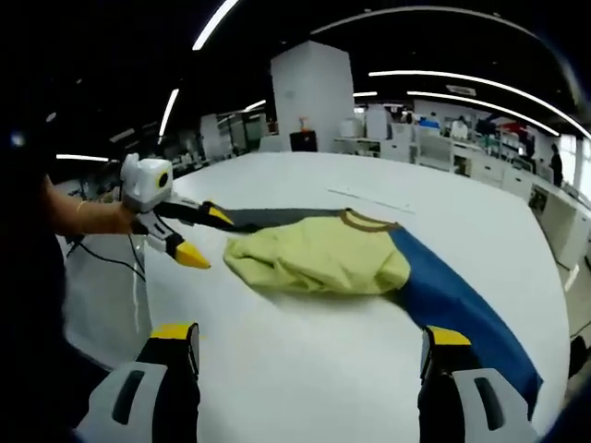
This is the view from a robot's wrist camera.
Q1. Find the grey sleeve and give the pixel.
A1. (268,218)

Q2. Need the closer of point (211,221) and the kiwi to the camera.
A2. Not in this picture.

Q3. Find a blue sleeve and give the pixel.
A3. (462,305)

